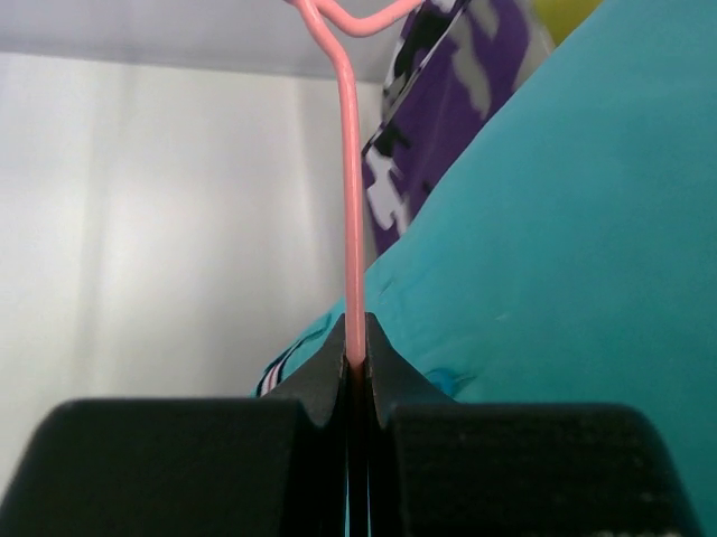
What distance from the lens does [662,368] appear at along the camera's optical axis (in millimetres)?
112

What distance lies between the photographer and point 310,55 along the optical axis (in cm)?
59.0

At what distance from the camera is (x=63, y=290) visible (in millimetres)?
426

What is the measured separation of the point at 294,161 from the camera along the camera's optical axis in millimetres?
548

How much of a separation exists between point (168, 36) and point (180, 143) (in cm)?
13.9

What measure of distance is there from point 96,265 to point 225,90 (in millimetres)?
276

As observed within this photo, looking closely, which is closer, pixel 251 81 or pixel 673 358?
pixel 673 358

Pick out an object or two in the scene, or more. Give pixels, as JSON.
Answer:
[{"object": "pink hanger", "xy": [352, 168]}]

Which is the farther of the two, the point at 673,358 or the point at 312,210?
the point at 312,210

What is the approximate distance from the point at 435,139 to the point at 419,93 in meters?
0.047

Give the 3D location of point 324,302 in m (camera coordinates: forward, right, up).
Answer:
(0.485, -0.040, -0.039)

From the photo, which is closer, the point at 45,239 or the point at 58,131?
the point at 45,239

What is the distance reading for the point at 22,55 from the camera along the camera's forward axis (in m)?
0.513

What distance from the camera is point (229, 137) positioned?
0.539 m

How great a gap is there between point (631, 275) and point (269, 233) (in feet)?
1.390

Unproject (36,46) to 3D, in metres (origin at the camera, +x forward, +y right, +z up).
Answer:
(0.519, -0.388, 0.264)

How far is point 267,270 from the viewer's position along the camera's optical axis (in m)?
0.484

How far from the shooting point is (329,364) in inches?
3.88
